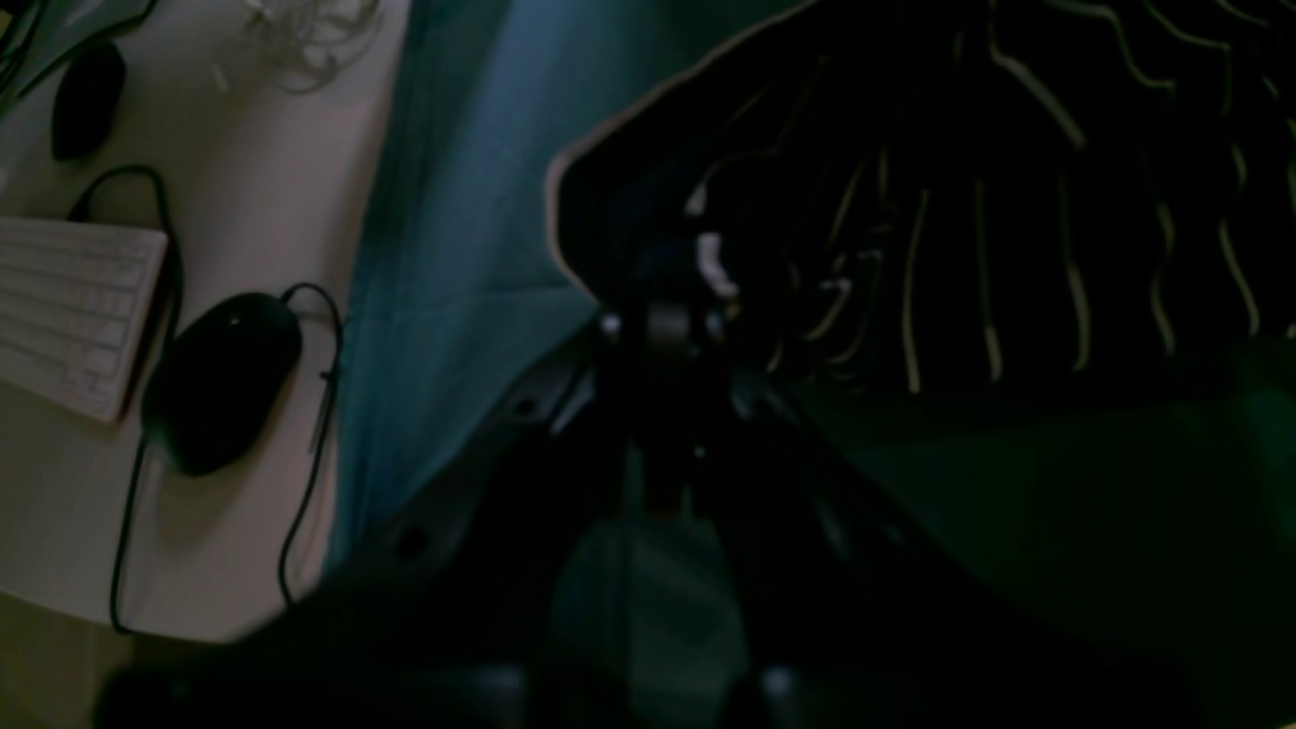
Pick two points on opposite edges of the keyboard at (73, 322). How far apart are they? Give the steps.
Actual size ≈ 12.6 cm
Edges: (65, 407), (84, 224)
Size in the image = √((84 − 65)² + (407 − 224)²) = 184 px
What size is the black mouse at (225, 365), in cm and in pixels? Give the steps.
Actual size ≈ 10.6 cm
Edges: (173, 467), (262, 293)
Size in the image = √((262 − 173)² + (467 − 293)²) = 195 px
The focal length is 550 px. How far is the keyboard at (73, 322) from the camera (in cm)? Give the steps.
Distance from the camera = focal length × actual size ÷ size in the image = 550 × 12.6 ÷ 184 = 37.7 cm
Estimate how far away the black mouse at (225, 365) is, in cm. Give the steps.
Distance from the camera = focal length × actual size ÷ size in the image = 550 × 10.6 ÷ 195 = 29.9 cm
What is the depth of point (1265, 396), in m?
0.182
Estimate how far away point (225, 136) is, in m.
0.387
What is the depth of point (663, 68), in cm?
28.6
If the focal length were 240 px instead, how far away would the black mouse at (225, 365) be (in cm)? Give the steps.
Distance from the camera = focal length × actual size ÷ size in the image = 240 × 10.6 ÷ 195 = 13.0 cm
